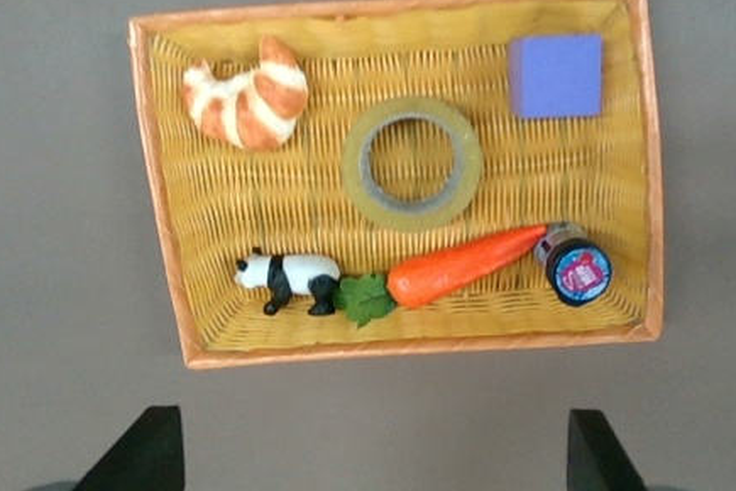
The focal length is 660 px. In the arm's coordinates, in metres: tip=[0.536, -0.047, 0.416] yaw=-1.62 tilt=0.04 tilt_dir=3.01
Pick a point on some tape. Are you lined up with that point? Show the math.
Tape: at (398, 214)
Where the gripper would land: (405, 217)
Offset right in the picture ≈ -0.006 m
Offset up in the picture ≈ 0.003 m
Picture right, in the arm's axes = (cos(yaw), sin(yaw)) = (cos(-1.62), sin(-1.62)) = (-0.049, -0.999)
Picture up, in the arm's axes = (-sin(yaw), cos(yaw)) = (0.999, -0.049)
Move = offset right × picture right + offset up × picture up = -0.006 × (-0.049, -0.999) + 0.003 × (0.999, -0.049) = (0.003, 0.006) m
Goal = tip + move = (0.536, -0.047) + (0.003, 0.006) = (0.539, -0.041) m
Length of the move = √(0.003² + 0.006²) = 0.007 m
Lined up (within 0.02 m)? 0.007 < 0.02, so yes
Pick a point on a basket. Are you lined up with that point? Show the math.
Basket: at (225, 200)
Where the gripper would land: (405, 217)
Offset right in the picture ≈ -0.159 m
Offset up in the picture ≈ 0.010 m
Picture right, in the arm's axes = (cos(yaw), sin(yaw)) = (cos(-1.62), sin(-1.62)) = (-0.049, -0.999)
Picture up, in the arm's axes = (-sin(yaw), cos(yaw)) = (0.999, -0.049)
Move = offset right × picture right + offset up × picture up = -0.159 × (-0.049, -0.999) + 0.010 × (0.999, -0.049) = (0.018, 0.158) m
Goal = tip + move = (0.536, -0.047) + (0.018, 0.158) = (0.554, 0.111) m
Length of the move = √(0.018² + 0.158²) = 0.159 m
Lined up (within 0.02 m)? 0.159 ≥ 0.02, so no
